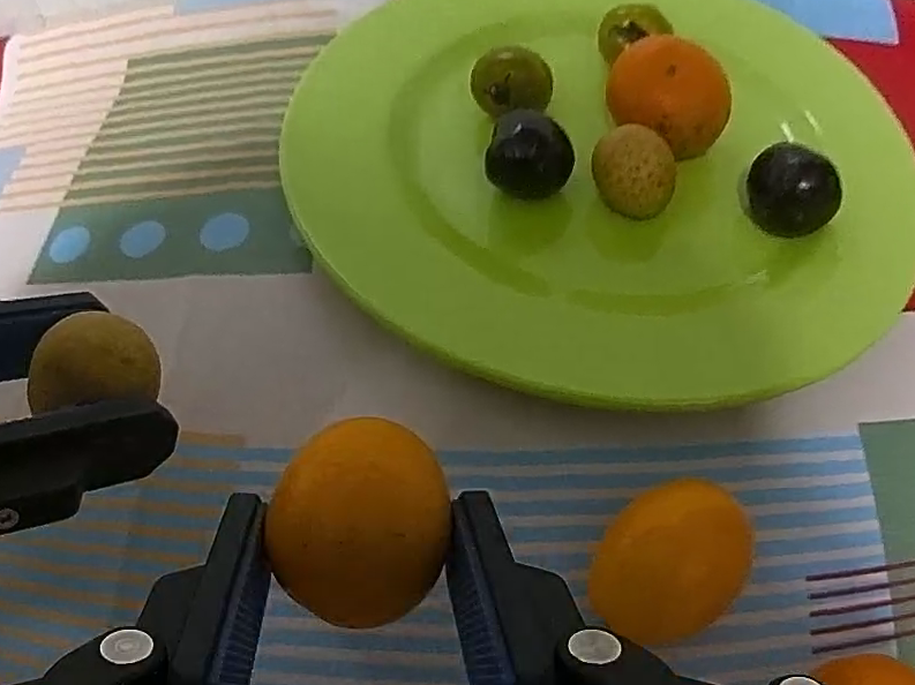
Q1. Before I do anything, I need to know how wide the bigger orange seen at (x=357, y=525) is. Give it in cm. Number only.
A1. 3.0

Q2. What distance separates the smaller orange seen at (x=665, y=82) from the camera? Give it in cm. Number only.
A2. 19.6

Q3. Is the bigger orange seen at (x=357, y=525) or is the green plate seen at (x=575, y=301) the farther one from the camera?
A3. green plate

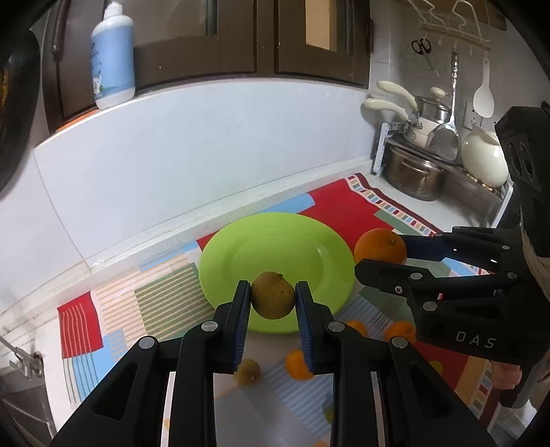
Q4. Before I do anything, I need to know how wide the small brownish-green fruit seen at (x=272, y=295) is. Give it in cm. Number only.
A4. 2.3

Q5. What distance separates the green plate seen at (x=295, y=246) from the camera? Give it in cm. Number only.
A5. 33.1

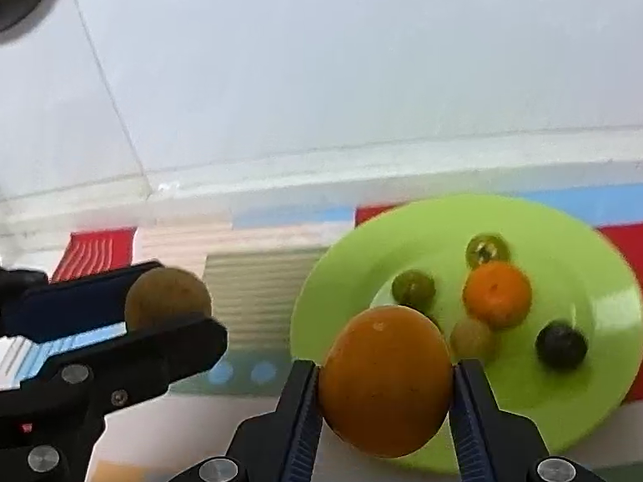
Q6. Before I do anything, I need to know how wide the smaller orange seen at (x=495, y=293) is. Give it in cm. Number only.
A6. 4.2

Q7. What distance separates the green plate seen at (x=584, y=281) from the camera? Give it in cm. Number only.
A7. 31.7

